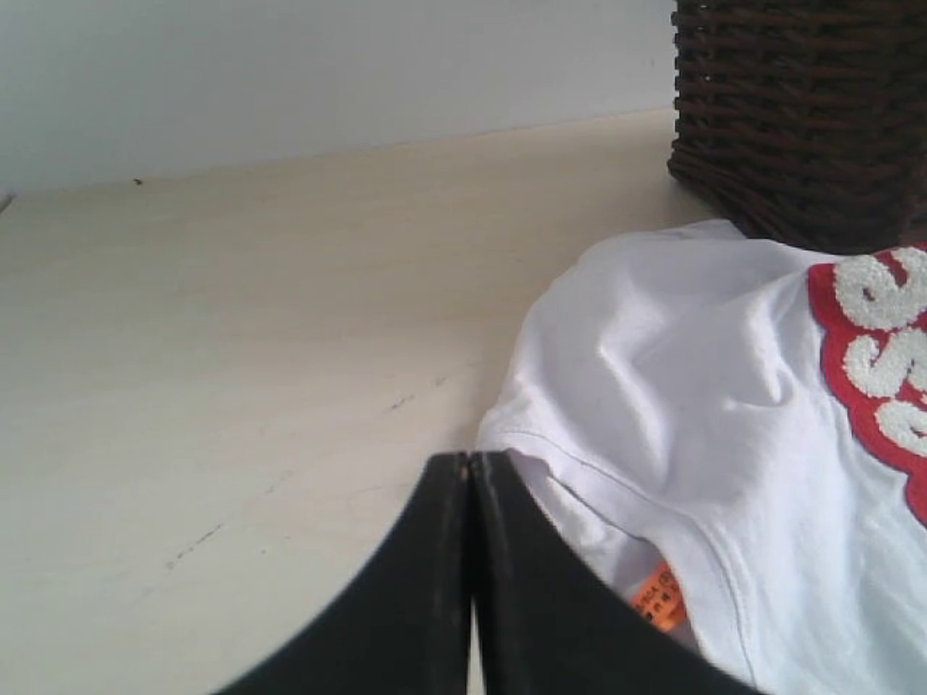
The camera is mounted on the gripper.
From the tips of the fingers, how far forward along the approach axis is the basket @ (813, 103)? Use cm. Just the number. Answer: 30.2
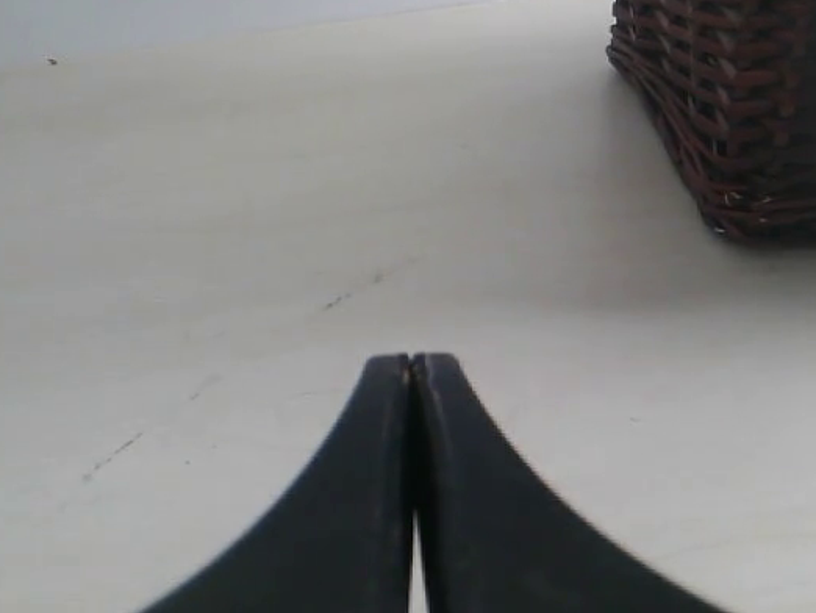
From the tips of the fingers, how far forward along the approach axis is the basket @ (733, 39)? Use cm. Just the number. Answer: 25.1
